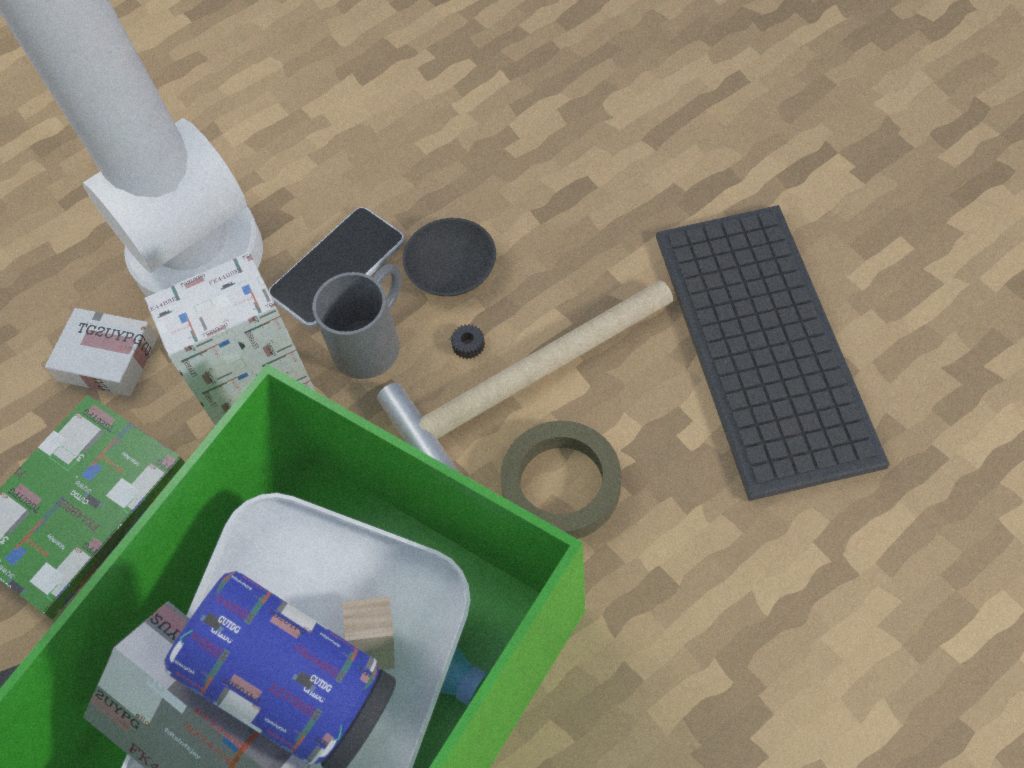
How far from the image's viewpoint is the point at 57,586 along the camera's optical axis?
3.270 feet

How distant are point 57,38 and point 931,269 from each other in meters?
0.826

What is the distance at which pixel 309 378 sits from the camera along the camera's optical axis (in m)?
1.058

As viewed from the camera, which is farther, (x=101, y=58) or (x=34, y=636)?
(x=34, y=636)

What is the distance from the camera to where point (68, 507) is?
103.3cm

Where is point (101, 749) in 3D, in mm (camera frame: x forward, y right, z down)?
(942, -345, 307)

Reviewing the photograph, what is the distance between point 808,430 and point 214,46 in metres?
0.824

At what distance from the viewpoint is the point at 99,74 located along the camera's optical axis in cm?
92.9

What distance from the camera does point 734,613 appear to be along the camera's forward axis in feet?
3.163

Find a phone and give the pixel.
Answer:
(335, 256)

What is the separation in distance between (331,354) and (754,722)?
0.510m

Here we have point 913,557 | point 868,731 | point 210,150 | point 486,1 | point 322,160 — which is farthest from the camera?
point 486,1

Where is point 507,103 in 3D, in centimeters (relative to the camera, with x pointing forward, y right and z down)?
(125.8, -0.5, -31.4)

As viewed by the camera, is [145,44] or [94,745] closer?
[94,745]

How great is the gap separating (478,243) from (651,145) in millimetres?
226

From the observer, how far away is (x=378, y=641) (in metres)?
0.854

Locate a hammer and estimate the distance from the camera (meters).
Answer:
(514,375), 1.061 meters

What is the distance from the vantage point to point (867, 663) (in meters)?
0.936

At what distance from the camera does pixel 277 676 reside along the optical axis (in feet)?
2.445
